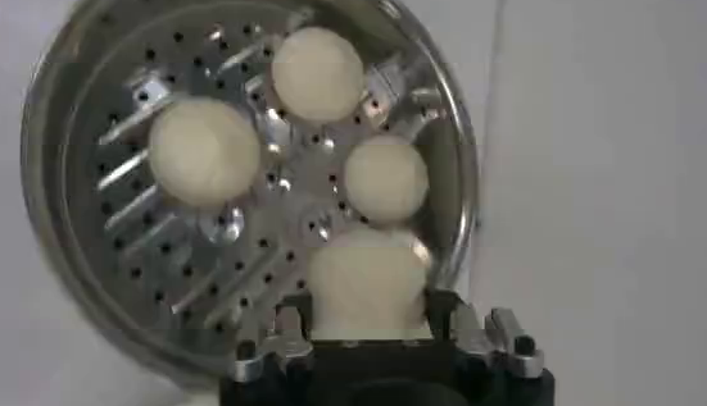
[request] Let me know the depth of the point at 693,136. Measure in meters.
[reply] 0.81 meters.
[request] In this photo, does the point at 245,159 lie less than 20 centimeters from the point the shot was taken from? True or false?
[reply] False.
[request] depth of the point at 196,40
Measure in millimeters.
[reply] 318 millimeters.
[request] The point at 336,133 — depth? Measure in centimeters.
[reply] 36 centimeters.
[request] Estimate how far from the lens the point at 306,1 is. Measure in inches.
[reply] 13 inches.
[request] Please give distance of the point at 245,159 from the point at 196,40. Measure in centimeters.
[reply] 11 centimeters.
